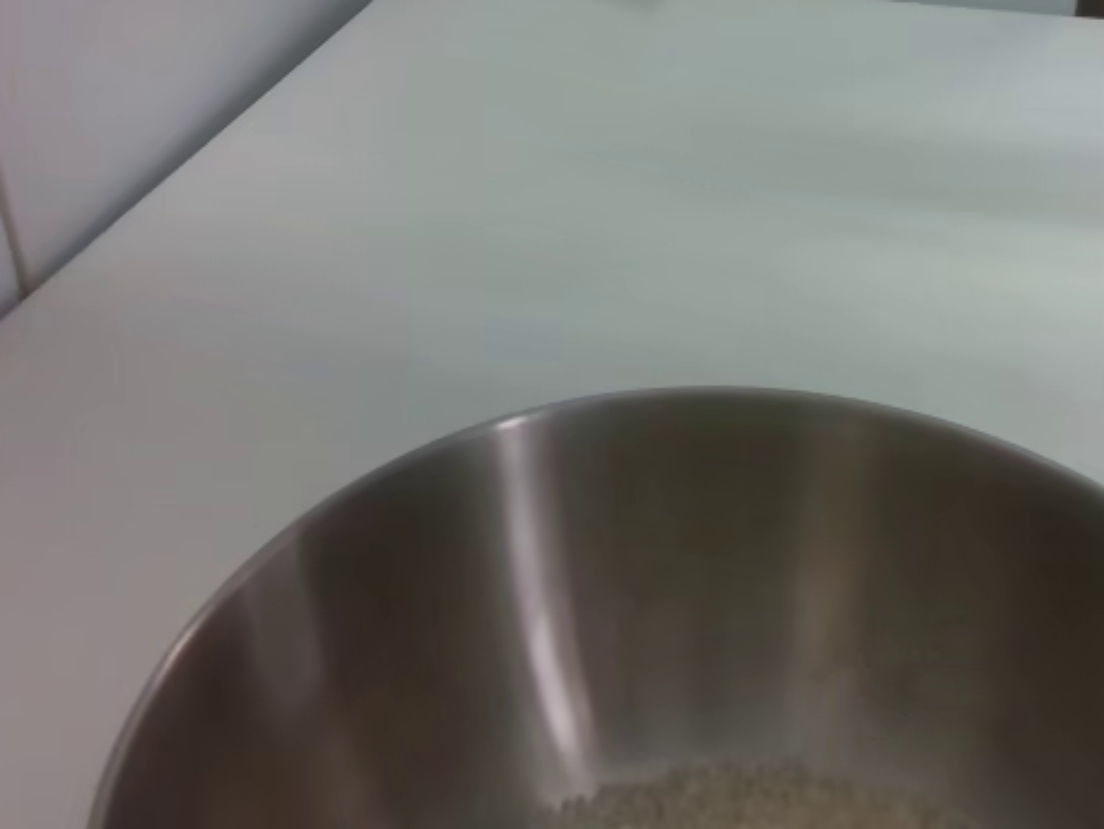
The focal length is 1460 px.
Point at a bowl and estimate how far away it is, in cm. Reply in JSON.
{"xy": [586, 594], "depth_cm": 34.5}
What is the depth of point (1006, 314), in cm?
53.8
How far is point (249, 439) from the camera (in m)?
0.48
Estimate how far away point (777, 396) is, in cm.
34.3
